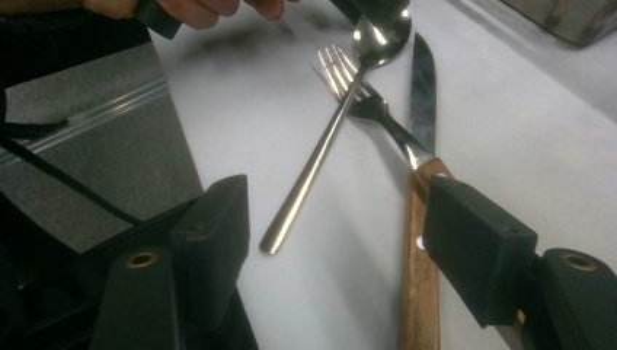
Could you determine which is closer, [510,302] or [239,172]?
[510,302]

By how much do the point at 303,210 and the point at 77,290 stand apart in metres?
0.22

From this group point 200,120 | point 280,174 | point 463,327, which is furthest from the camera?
point 200,120

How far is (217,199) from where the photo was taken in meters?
0.08

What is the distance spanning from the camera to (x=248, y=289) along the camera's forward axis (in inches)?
5.87

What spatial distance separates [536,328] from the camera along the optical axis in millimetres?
62

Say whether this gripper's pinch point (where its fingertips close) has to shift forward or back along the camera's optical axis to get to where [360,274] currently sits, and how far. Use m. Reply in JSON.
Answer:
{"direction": "forward", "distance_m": 0.034}

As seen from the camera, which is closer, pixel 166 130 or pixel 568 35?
pixel 568 35

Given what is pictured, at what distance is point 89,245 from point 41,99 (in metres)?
0.68

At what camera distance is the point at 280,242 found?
0.518 feet

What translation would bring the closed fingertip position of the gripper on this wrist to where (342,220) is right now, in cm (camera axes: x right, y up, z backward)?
(0.9, -1.7, -4.7)

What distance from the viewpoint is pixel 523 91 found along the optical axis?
0.18 metres

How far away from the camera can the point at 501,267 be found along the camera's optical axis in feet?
0.22

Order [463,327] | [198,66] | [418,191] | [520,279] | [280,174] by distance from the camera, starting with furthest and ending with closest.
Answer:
1. [198,66]
2. [280,174]
3. [418,191]
4. [463,327]
5. [520,279]

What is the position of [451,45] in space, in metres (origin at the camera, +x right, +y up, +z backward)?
(0.095, 0.086, -0.209)

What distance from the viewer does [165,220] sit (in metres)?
0.32

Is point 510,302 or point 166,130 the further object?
point 166,130

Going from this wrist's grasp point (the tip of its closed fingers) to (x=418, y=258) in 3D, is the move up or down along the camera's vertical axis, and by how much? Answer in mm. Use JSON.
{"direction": "down", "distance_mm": 30}

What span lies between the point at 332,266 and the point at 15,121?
147.7 cm

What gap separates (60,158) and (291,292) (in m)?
1.21

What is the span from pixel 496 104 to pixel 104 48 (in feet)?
4.11

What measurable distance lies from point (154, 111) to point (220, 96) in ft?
3.31

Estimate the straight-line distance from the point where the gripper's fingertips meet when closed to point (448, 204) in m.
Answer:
0.04

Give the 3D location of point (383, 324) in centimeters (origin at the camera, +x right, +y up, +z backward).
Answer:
(3.2, -6.4, -13.5)

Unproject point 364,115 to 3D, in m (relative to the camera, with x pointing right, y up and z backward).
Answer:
(0.033, 0.034, -0.185)

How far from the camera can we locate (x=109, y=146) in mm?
1036

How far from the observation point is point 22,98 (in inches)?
46.95
